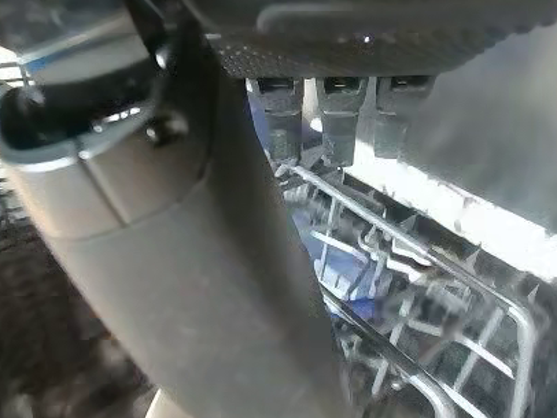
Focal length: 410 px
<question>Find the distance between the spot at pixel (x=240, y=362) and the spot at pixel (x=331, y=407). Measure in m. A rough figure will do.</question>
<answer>0.03</answer>
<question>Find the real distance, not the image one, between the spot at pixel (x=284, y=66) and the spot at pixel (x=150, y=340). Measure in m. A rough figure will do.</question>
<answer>0.05</answer>
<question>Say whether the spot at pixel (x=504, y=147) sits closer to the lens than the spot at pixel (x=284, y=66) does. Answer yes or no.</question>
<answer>No</answer>
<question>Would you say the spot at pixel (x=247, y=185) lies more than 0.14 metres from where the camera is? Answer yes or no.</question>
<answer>No</answer>
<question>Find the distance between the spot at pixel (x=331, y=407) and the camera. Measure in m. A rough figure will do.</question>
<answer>0.09</answer>
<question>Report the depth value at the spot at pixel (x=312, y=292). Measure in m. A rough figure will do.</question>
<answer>0.08</answer>
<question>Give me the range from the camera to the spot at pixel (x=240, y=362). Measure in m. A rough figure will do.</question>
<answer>0.07</answer>
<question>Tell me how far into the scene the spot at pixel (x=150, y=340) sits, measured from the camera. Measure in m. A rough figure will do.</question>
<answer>0.07</answer>
